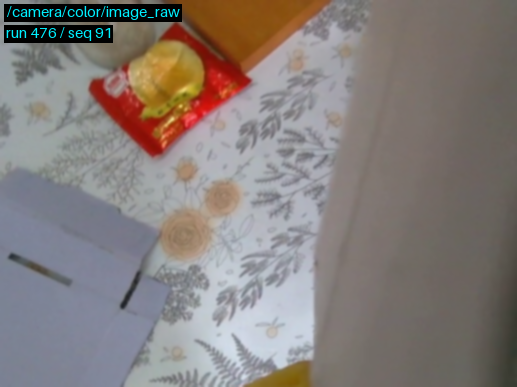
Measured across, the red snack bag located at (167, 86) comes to 0.07 m.
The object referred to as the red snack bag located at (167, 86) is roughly 0.10 m long.
